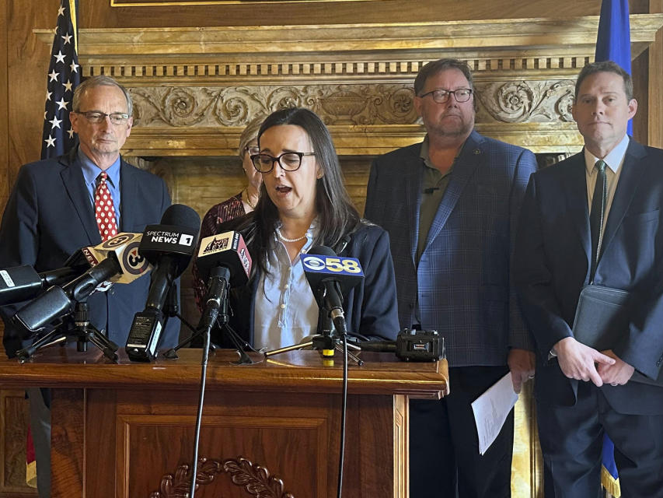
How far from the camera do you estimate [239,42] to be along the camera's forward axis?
3.60m

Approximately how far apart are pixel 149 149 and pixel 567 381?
2184mm

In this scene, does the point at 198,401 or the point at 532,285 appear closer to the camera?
the point at 198,401

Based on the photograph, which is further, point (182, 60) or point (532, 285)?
point (182, 60)

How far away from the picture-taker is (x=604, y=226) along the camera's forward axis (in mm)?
2768

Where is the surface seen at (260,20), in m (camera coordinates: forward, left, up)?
(3.88, 0.35, 1.14)

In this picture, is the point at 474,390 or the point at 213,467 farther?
the point at 474,390

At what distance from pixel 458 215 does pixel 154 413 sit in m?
1.80

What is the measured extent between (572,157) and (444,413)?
108 cm

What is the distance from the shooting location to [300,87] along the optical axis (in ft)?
12.0

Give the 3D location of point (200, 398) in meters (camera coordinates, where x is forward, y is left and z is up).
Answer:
(1.17, 0.20, -0.22)

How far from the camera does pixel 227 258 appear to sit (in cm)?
135

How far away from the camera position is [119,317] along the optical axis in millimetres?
2657

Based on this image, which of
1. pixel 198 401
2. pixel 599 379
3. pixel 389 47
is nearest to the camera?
pixel 198 401

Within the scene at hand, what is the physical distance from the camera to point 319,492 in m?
1.32

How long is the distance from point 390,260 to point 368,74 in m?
1.80

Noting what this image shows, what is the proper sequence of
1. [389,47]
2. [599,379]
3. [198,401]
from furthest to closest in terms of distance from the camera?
[389,47] → [599,379] → [198,401]

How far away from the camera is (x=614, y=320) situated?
2672mm

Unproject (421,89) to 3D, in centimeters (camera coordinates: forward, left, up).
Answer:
(305, -35, 62)

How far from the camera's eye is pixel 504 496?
9.42 ft

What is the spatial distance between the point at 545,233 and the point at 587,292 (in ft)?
0.90

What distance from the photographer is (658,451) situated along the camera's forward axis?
267 centimetres

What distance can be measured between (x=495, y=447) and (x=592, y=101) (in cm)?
131
